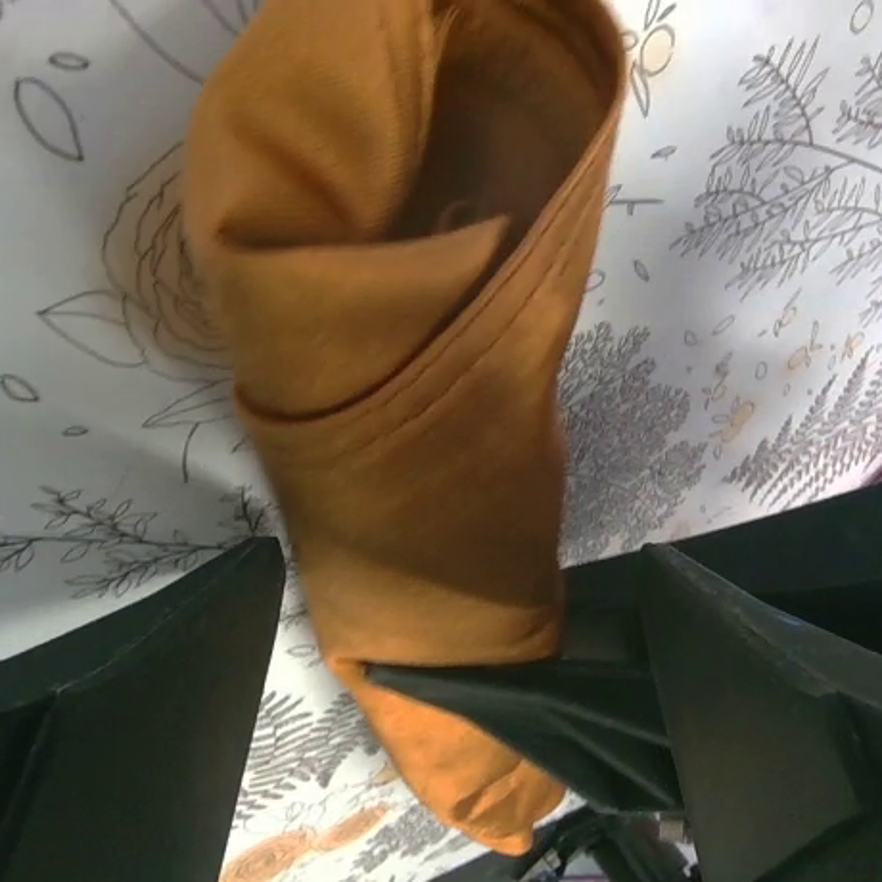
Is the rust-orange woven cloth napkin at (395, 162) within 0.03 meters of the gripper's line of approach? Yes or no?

no

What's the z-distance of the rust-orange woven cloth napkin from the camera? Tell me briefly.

Estimated at 0.093 meters.

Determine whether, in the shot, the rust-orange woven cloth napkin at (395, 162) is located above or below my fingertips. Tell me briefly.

The rust-orange woven cloth napkin at (395, 162) appears above the fingertips in the shot.

